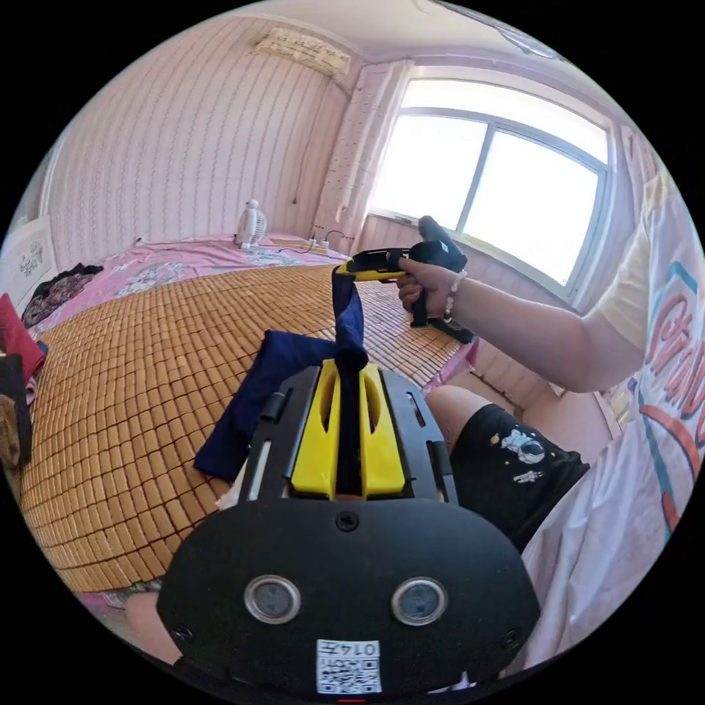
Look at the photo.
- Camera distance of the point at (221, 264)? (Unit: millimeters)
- Approximately 825 mm.
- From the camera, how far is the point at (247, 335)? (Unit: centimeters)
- Approximately 47.6 cm.
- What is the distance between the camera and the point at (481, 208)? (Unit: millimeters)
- Approximately 1239 mm.
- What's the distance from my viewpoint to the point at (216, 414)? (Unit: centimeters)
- Approximately 29.0 cm.
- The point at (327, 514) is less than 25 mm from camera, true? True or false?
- False.
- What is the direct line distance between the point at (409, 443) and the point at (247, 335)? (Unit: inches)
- Approximately 20.0 in.
